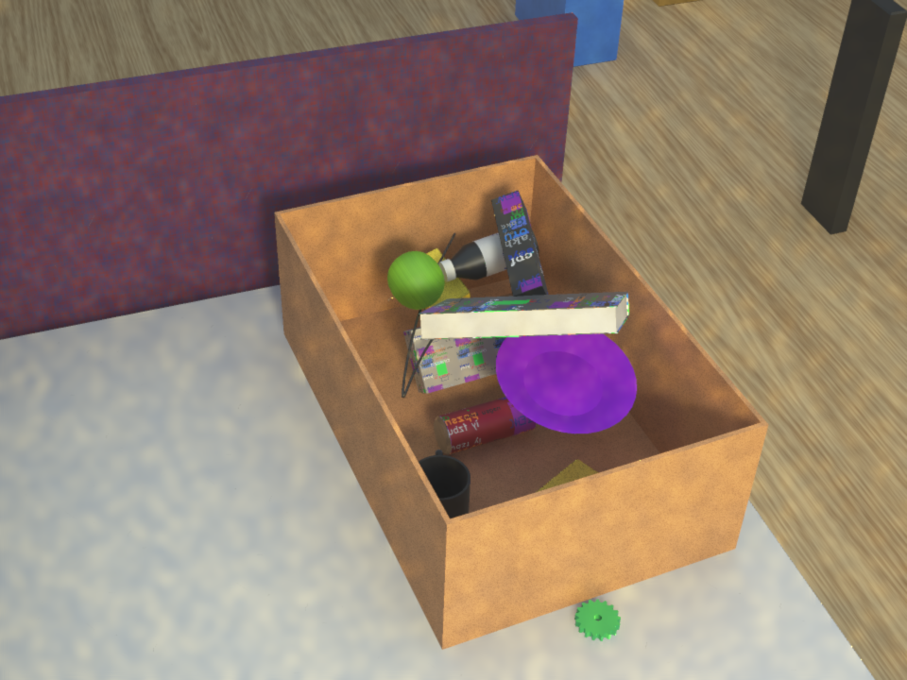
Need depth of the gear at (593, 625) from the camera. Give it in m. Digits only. 1.5
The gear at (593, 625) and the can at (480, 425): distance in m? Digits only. 0.3
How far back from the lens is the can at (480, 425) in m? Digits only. 1.7
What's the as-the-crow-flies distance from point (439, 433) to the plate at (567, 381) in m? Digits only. 0.2
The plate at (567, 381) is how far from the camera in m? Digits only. 1.6
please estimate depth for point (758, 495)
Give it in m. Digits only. 2.5
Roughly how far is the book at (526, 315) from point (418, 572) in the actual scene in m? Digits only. 0.3
